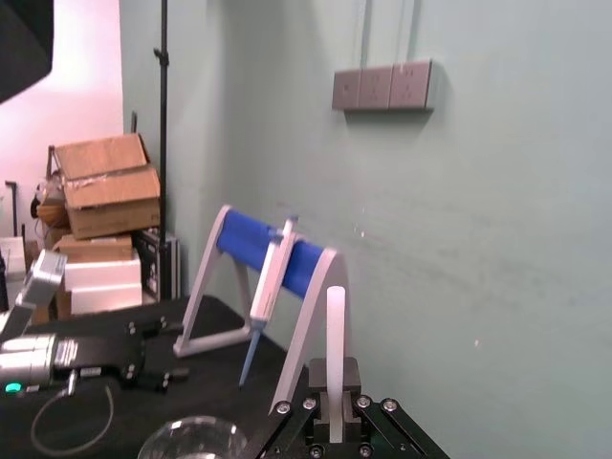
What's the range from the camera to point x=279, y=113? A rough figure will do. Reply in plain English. In this image, the depth of point x=279, y=113 is roughly 44 inches.
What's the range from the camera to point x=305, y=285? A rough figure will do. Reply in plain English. In this image, the depth of point x=305, y=285 is roughly 19 inches.
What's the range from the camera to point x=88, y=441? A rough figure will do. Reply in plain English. In this image, the depth of point x=88, y=441 is roughly 19 inches.
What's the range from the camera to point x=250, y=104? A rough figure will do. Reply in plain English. In this image, the depth of point x=250, y=104 is roughly 48 inches.
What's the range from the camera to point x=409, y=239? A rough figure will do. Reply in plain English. In this image, the depth of point x=409, y=239 is roughly 32 inches.
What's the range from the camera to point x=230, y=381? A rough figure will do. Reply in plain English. In this image, the depth of point x=230, y=381 is roughly 24 inches.
